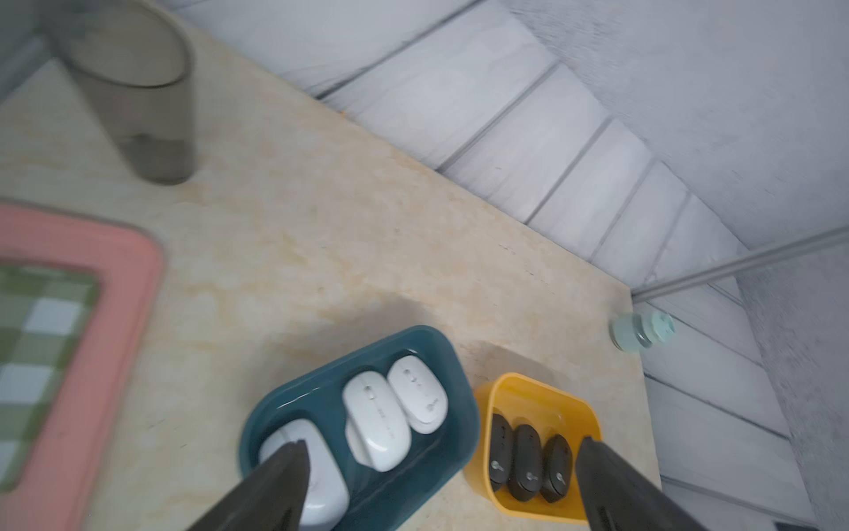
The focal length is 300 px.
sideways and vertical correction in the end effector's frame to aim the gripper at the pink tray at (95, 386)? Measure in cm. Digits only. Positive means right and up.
-28.8, -10.3
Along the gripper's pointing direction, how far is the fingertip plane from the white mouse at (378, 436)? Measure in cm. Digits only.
16.1
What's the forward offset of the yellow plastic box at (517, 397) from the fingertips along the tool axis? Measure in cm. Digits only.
29.2
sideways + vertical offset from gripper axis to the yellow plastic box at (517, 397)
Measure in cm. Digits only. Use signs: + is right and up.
14.1, -29.8
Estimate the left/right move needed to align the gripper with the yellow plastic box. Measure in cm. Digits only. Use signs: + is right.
14.1
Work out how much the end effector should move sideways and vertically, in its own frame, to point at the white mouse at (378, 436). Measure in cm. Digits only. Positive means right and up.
-6.0, -21.2
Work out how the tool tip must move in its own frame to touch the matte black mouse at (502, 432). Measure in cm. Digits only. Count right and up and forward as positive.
10.3, -29.6, 22.9
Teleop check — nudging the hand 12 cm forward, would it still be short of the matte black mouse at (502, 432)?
Yes
